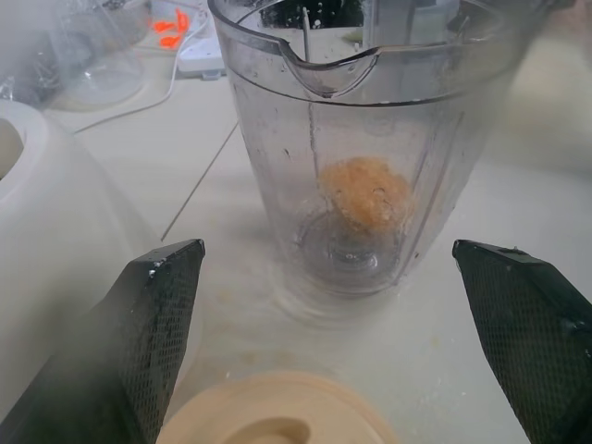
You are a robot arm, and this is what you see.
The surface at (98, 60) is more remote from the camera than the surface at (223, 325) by 0.236 metres.
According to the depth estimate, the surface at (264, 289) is 0.252 metres from the camera.
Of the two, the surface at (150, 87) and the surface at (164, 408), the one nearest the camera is the surface at (164, 408).
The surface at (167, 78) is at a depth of 0.479 metres.
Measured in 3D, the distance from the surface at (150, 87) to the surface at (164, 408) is 0.470 metres.
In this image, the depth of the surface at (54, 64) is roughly 0.445 metres.
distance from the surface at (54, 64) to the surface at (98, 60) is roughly 0.051 metres
